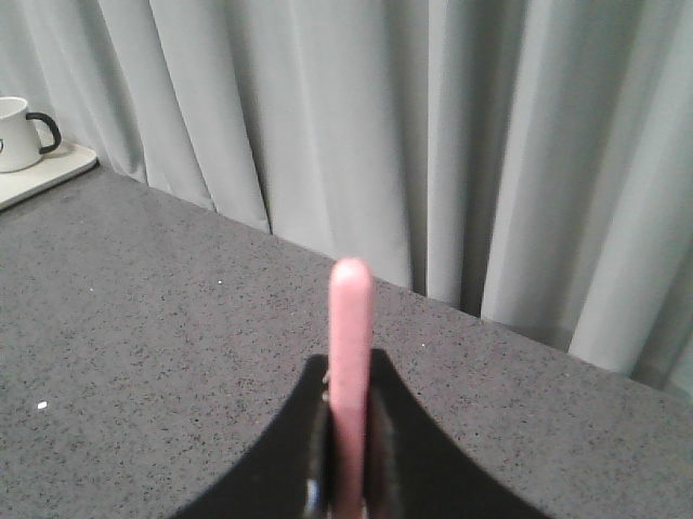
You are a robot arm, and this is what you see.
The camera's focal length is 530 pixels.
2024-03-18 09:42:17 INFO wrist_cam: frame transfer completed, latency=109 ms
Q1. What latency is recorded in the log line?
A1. The recorded latency is 109 ms.

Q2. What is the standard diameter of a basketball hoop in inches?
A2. A standard basketball hoop has an inside diameter of 18 inches.

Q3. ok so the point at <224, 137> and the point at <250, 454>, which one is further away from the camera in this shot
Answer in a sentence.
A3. Depth comparison of the point at <224, 137> and the point at <250, 454>: the farther is the point at <224, 137>.

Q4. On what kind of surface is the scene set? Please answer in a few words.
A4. A dark grey speckled surface

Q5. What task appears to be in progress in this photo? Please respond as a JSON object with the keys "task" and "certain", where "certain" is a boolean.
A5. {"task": "possibly moving a slender pink object over the surface, though the goal is not clear", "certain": false}

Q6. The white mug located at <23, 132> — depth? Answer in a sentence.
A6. Seen from the camera, the white mug located at <23, 132> lies at a depth of 78.9 centimeters.

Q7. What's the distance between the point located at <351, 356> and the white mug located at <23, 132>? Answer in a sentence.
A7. The 3D distance between the point located at <351, 356> and the white mug located at <23, 132> comes to 86.3 centimeters.

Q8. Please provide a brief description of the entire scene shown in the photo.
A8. The photo shows a dark grey speckled surface with a pale grey curtain hanging behind it. A slender pink rod-like object with a rounded tip stands out in the foreground, above a blurred dark shape. At the left edge, a white mug with a dark handle rests on a flat white piece.

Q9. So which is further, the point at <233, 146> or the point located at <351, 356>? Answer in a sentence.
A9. Measured from the camera, the farther of the point at <233, 146> and the point located at <351, 356> is the point at <233, 146>.

